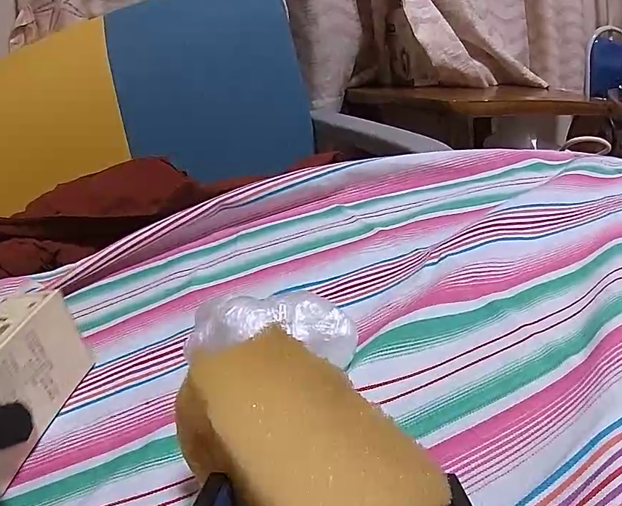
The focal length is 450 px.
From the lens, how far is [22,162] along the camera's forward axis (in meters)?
0.767

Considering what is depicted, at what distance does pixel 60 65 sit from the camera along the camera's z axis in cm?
77.0

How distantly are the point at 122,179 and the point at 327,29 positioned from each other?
2.448 feet

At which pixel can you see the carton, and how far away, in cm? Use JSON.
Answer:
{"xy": [6, 357], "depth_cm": 16.7}

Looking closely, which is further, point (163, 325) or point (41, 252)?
point (41, 252)

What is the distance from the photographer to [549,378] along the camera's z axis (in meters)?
0.166

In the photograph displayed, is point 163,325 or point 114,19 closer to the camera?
point 163,325

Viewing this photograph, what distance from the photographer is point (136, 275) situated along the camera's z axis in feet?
1.042

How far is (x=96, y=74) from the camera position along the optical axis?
2.594ft

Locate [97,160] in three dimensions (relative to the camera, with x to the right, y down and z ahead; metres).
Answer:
(-0.419, -0.205, 0.814)

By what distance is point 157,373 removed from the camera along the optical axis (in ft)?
0.693

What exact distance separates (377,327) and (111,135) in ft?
2.589

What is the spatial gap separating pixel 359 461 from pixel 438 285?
16.3 cm

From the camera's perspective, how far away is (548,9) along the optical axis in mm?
1141

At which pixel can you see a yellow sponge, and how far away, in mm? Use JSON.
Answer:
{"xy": [312, 446], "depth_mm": 96}

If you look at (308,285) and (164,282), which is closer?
(308,285)

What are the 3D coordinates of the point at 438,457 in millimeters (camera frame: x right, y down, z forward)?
(45, 70, 140)

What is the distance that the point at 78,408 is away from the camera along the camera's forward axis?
0.195m

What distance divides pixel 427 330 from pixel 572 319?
7.9 cm
